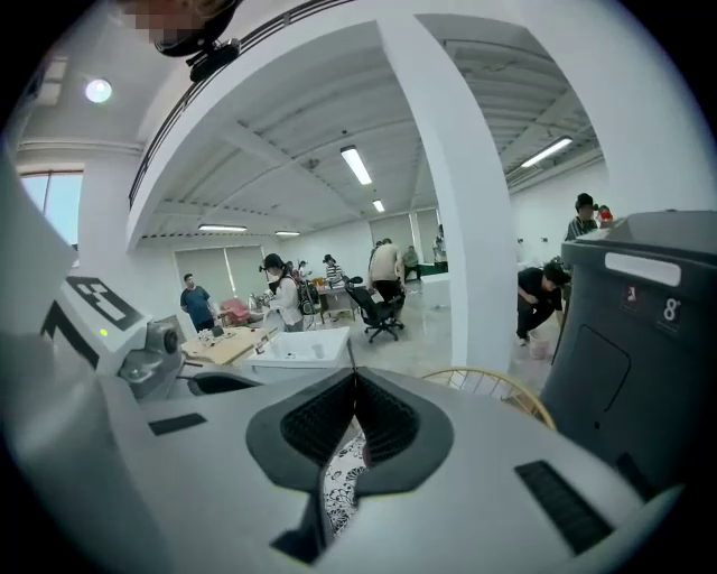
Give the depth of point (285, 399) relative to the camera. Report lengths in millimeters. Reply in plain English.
Point (285, 399) sits about 65 millimeters away.
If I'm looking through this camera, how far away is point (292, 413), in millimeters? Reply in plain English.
Looks like 59 millimeters.
